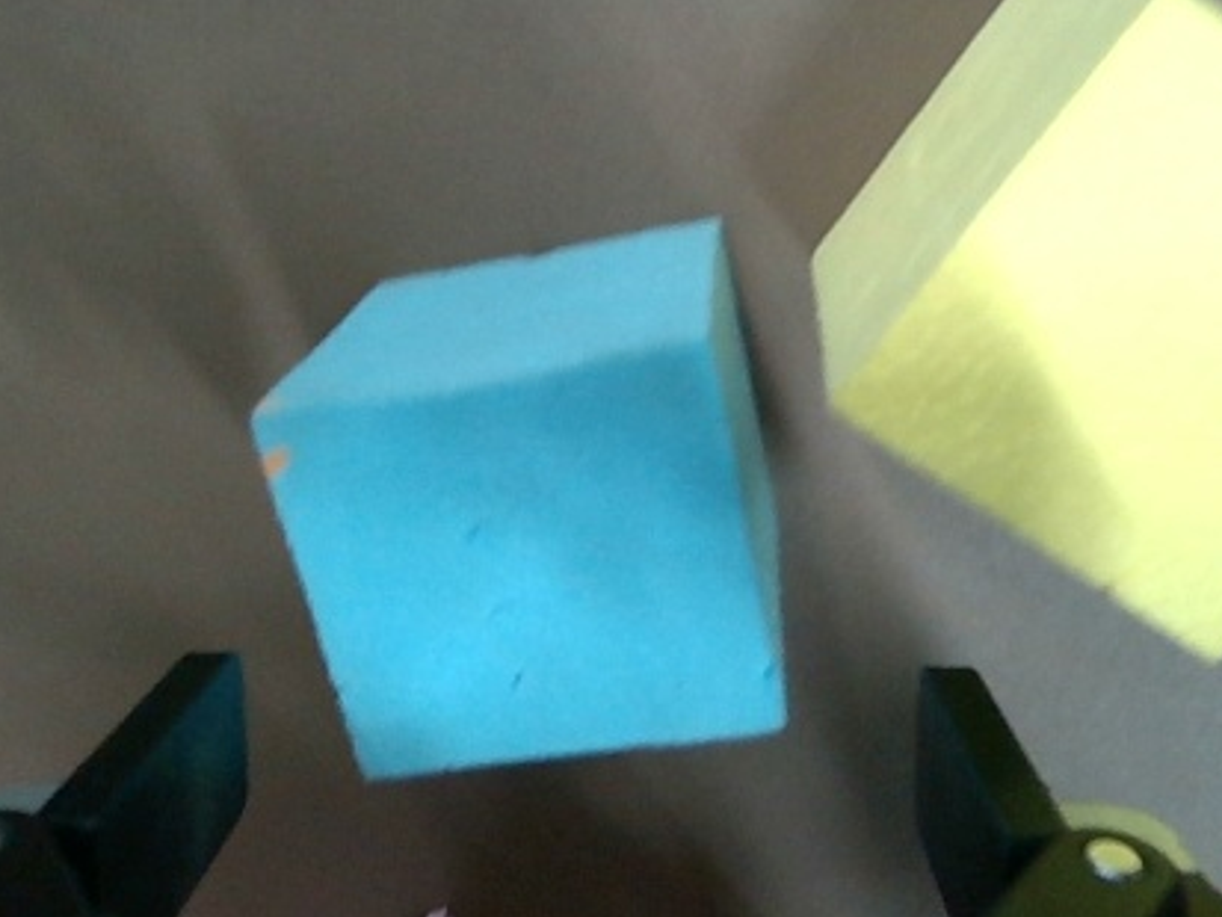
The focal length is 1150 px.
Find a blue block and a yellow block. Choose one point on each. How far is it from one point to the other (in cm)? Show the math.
Blue block: at (525, 504), depth: about 14.9 cm
Yellow block: at (1190, 306), depth: about 12.8 cm
Difference in the image plane: about 8.1 cm
Depth difference = 14.9 - 12.8 = 2.1 cm
Total distance = sqrt(difference in the image plane^2 + depth difference^2) = sqrt(8.1^2 + 2.1^2) = 8.4 cm
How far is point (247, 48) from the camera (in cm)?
19.4
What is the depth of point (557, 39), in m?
0.189
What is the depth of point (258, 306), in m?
0.207
